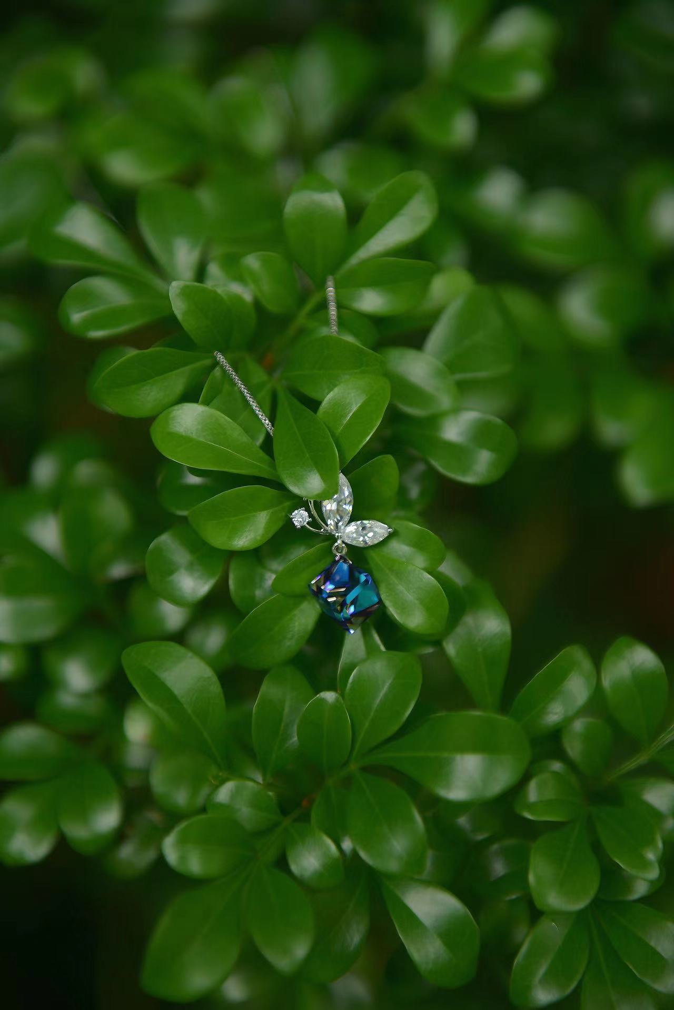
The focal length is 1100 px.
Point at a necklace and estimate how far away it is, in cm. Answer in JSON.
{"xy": [336, 522], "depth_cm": 20.1}
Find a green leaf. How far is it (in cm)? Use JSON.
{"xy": [461, 754], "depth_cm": 18.5}
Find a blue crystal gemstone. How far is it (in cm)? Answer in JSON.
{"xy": [346, 593], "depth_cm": 19.4}
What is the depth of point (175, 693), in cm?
19.6
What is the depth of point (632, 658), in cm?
20.3
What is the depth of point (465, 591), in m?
0.21
